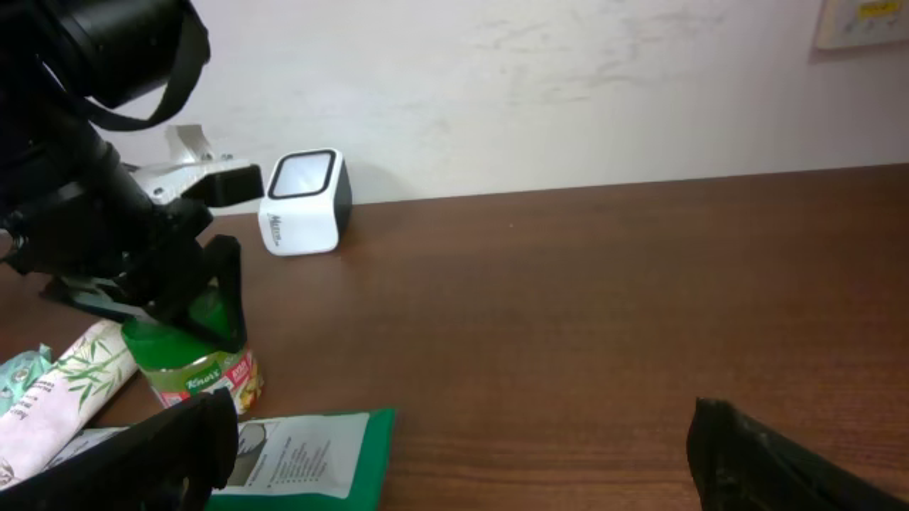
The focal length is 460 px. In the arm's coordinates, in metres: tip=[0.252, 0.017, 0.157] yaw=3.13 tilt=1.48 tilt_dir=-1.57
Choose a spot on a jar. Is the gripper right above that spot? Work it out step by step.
Jar: at (193, 368)
Spot straight below the gripper: below the image
Offset right in the image ≈ -0.180 m
Offset up in the image ≈ 0.150 m
Image right, in the arm's axes = (cos(yaw), sin(yaw)) = (cos(3.13), sin(3.13)) = (-1.000, 0.012)
Image up, in the arm's axes = (-sin(yaw), cos(yaw)) = (-0.012, -1.000)
Move = offset right · image right + offset up · image up = -0.180 · (-1.000, 0.012) + 0.150 · (-0.012, -1.000) = (0.178, -0.152) m
Goal = tip + move = (0.252, 0.017) + (0.178, -0.152) = (0.430, -0.135) m
Distance to move = √(0.178² + (-0.152)²) = 0.234 m
Lined up (within 0.02 m)? 0.234 ≥ 0.02, so no
